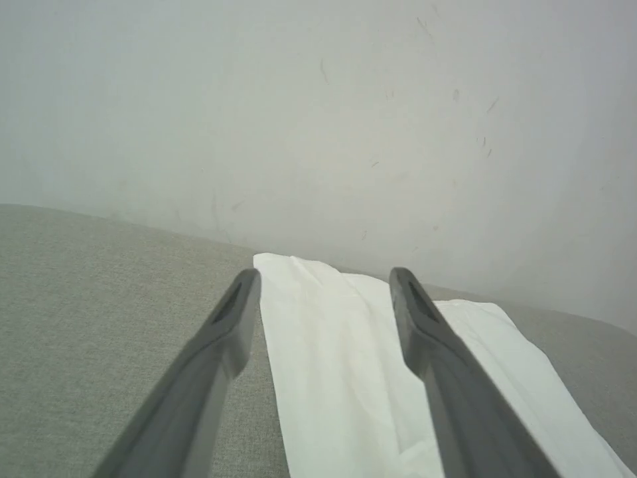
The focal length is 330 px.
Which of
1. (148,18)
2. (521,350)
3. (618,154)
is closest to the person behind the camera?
(521,350)

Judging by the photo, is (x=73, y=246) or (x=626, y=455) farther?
(x=73, y=246)

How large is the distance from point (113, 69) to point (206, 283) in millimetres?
354

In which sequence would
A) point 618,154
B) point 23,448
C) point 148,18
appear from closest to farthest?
point 23,448, point 148,18, point 618,154

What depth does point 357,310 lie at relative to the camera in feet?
1.155

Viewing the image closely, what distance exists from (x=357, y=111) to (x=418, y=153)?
125 mm

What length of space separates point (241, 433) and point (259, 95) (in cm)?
43.2

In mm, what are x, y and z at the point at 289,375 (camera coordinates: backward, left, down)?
(-271, 24, 112)

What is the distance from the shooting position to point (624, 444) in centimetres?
27.3

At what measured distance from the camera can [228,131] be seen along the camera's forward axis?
20.15 inches

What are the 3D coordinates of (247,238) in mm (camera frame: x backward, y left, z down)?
(-620, 132, 0)

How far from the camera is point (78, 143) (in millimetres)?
519

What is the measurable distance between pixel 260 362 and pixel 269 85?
0.383 m

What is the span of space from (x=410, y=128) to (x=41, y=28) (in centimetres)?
53.9

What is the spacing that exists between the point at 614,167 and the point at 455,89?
1.153ft

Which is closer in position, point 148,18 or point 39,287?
point 39,287

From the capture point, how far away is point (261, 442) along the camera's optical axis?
0.223 meters

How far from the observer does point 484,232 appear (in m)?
0.620

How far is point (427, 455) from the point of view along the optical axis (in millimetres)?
229

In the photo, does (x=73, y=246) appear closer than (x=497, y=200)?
Yes

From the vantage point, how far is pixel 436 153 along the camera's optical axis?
1.742ft

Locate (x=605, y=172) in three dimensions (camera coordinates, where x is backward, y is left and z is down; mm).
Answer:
(-551, -524, -122)

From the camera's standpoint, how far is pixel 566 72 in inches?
18.25
